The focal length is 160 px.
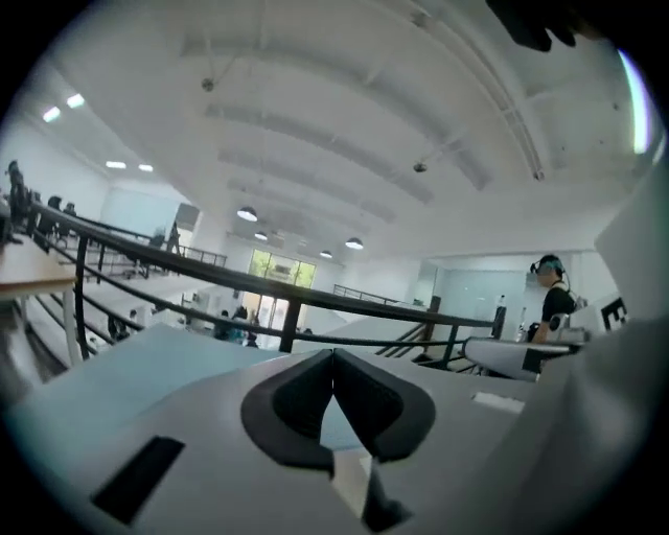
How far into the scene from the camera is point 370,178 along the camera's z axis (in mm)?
3518

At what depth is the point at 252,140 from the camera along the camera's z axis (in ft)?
9.834

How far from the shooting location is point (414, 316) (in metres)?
0.948

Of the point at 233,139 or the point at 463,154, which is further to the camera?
the point at 233,139

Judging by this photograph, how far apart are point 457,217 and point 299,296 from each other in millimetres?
4012

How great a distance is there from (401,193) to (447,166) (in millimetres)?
1387

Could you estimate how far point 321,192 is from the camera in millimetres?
4550

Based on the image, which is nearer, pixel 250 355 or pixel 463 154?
pixel 250 355

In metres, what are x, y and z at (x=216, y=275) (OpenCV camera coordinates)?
(-0.515, 0.033, 0.596)

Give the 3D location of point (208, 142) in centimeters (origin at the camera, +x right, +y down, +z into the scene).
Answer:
(-329.3, -327.9, 278.9)

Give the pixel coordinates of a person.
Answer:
[548,302]

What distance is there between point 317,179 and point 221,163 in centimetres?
310.2

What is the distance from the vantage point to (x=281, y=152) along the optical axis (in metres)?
3.322

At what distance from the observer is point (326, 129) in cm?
252.6

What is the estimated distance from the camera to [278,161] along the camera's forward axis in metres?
3.643

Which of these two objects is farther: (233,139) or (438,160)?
(233,139)

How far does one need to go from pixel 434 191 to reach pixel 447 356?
11.531 feet

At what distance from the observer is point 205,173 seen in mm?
3459
